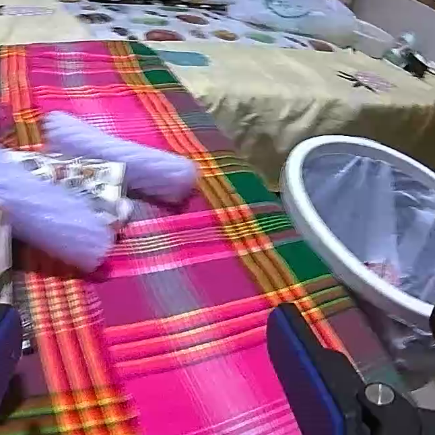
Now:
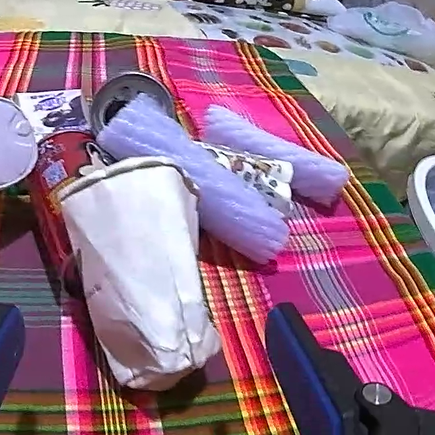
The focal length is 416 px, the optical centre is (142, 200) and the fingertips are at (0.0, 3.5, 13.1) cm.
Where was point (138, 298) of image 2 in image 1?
out of view
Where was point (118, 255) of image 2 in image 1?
out of view
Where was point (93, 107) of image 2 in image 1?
out of view
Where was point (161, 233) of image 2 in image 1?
out of view
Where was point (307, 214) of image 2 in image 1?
[152, 214]
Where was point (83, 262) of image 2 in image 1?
out of view
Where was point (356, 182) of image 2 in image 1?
[219, 174]
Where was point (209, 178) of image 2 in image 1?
[17, 192]
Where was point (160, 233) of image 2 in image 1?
out of view
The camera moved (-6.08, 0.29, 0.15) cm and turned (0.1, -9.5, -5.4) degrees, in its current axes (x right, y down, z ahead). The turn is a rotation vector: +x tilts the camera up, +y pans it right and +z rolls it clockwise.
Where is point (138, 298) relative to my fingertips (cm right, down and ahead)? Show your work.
Same point in image 1: out of view, so can't triangulate
Estimated depth ≈ 14.5 cm
Right of the camera = (x − centre x) × depth ÷ focal length = (138 − 142) × 14.5 ÷ 416 = -0.1 cm
Down from the camera = (y − centre y) × depth ÷ focal length = (298 − 200) × 14.5 ÷ 416 = 3.4 cm
From the fingertips = (right, down, depth) − fingertips = (-0.1, 3.4, 14.5) − (0.0, 3.5, 13.1) = (-0.1, -0.1, 1.4) cm
Would closing now pinch that exact spot? maybe
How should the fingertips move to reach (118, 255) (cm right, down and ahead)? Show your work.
Same point in image 1: out of view, so can't triangulate
Estimated depth ≈ 15.1 cm
Right of the camera = (x − centre x) × depth ÷ focal length = (118 − 142) × 15.1 ÷ 416 = -0.9 cm
Down from the camera = (y − centre y) × depth ÷ focal length = (255 − 200) × 15.1 ÷ 416 = 2.0 cm
From the fingertips = (right, down, depth) − fingertips = (-0.9, 2.0, 15.1) − (0.0, 3.5, 13.1) = (-0.9, -1.5, 2.0) cm
Would closing now pinch that exact spot? no
